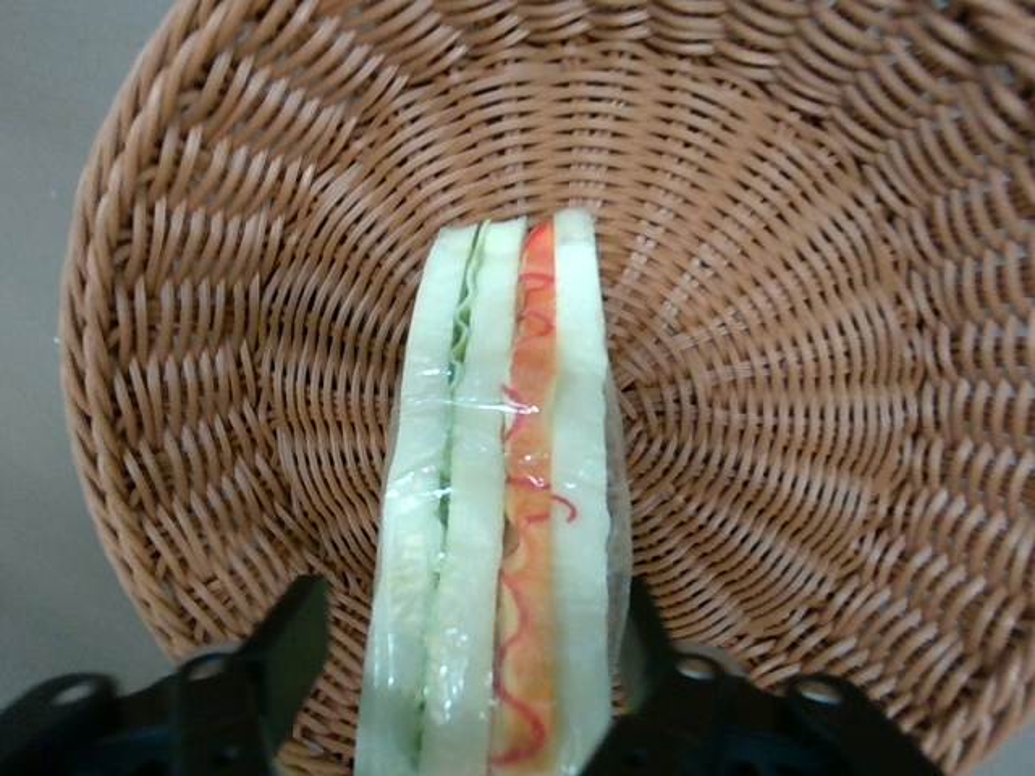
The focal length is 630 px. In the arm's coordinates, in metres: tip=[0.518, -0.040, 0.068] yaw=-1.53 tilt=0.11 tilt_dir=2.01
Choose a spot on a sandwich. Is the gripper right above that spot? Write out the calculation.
Sandwich: at (503, 518)
Going straight down, the gripper lands at: (475, 597)
Error right in the picture ~ 0.010 m
Error up in the picture ~ 0.032 m
Picture right, in the arm's axes = (cos(yaw), sin(yaw)) = (cos(-1.53), sin(-1.53)) = (0.041, -0.999)
Picture up, in the arm's axes = (-sin(yaw), cos(yaw)) = (0.999, 0.041)
Move = error right * picture right + error up * picture up = 0.010 * (0.041, -0.999) + 0.032 * (0.999, 0.041) = (0.032, -0.009) m
Goal = tip + move = (0.518, -0.040) + (0.032, -0.009) = (0.550, -0.049) m
Length of the move = sqrt(0.032**2 + (-0.009)**2) = 0.033 m
Lined up (within 0.02 m)? 0.033 >= 0.02, so no
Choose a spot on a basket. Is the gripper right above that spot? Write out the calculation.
Basket: at (777, 324)
Going straight down, the gripper lands at: (475, 597)
Error right in the picture ~ 0.087 m
Error up in the picture ~ 0.066 m
Picture right, in the arm's axes = (cos(yaw), sin(yaw)) = (cos(-1.53), sin(-1.53)) = (0.041, -0.999)
Picture up, in the arm's axes = (-sin(yaw), cos(yaw)) = (0.999, 0.041)
Move = error right * picture right + error up * picture up = 0.087 * (0.041, -0.999) + 0.066 * (0.999, 0.041) = (0.070, -0.084) m
Goal = tip + move = (0.518, -0.040) + (0.070, -0.084) = (0.588, -0.124) m
Length of the move = sqrt(0.070**2 + (-0.084)**2) = 0.109 m
Lined up (within 0.02 m)? 0.109 >= 0.02, so no
